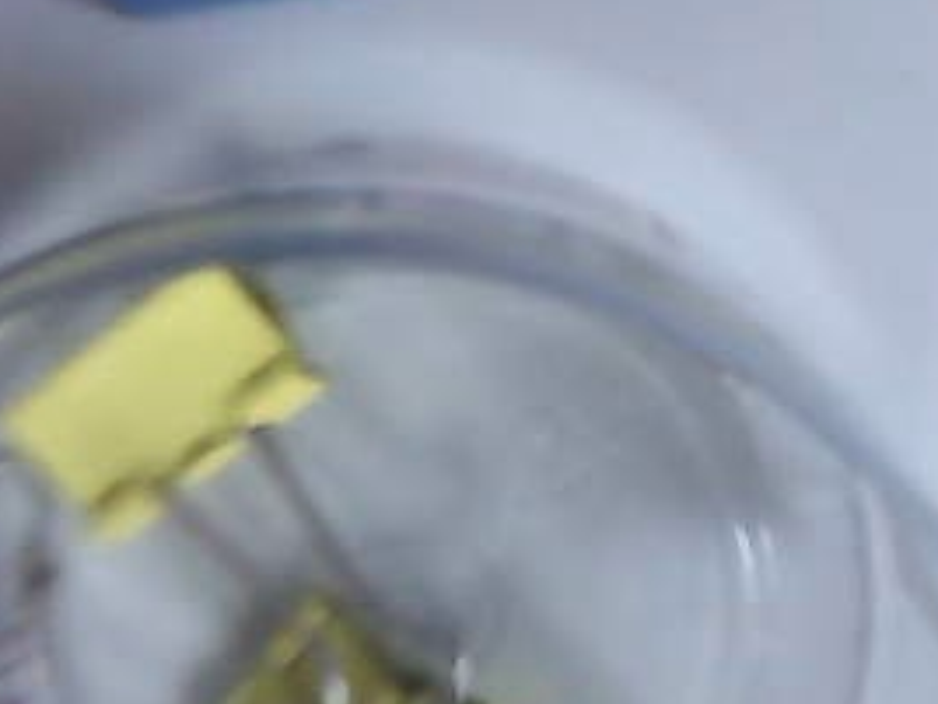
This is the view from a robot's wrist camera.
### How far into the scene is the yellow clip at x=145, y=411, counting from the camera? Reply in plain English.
Looking through the camera, the yellow clip at x=145, y=411 is about 14.8 centimeters away.

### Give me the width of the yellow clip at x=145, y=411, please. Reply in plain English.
The real-world width of the yellow clip at x=145, y=411 is close to 1.6 centimeters.

